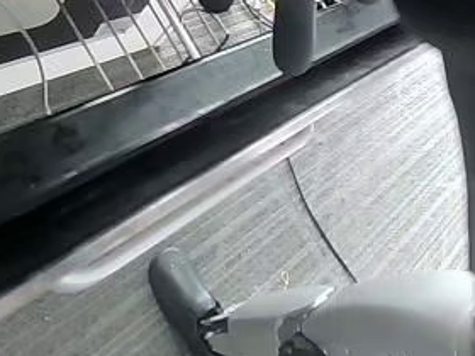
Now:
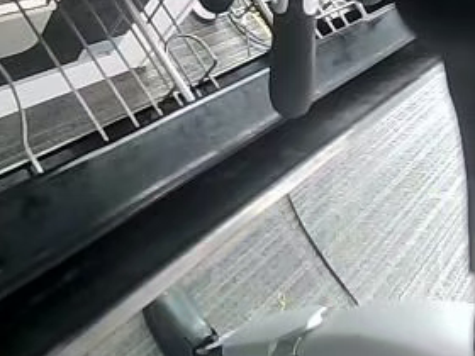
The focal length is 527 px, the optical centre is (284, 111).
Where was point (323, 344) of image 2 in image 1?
[325, 317]
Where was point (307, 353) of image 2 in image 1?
[310, 327]
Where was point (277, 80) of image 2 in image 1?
[279, 42]
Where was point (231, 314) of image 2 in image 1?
[235, 289]
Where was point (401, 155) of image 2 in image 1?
[408, 142]
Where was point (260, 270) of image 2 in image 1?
[265, 248]
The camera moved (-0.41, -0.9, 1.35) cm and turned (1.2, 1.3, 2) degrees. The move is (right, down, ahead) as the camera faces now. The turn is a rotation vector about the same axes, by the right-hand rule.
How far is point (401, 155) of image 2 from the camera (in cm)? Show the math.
Match in image 1: (408, 142)
Lens distortion: small
Without the rotation = (408, 142) rotated by (-1.2, -1.3, -2) degrees = (397, 149)
Parallax in y = 149 - 155 = -6 px, too small to triangulate
Estimated depth ≈ 106.1 cm
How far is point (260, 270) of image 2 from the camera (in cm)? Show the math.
Match in image 1: (265, 248)
Lens distortion: small
Without the rotation = (265, 248) rotated by (-1.2, -1.3, -2) degrees = (258, 261)
Parallax in y = 261 - 270 = -9 px, too small to triangulate
Estimated depth ≈ 80.8 cm
